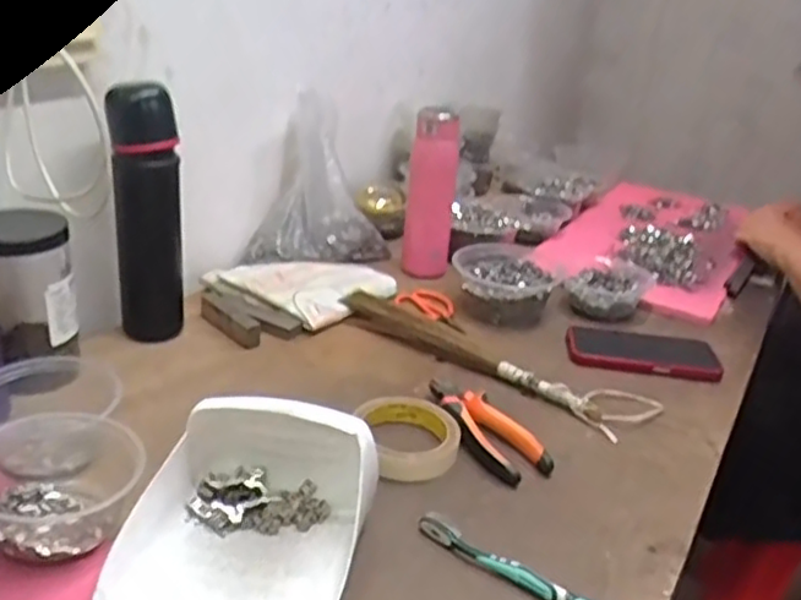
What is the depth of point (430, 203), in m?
0.984
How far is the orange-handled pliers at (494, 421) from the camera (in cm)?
70.4
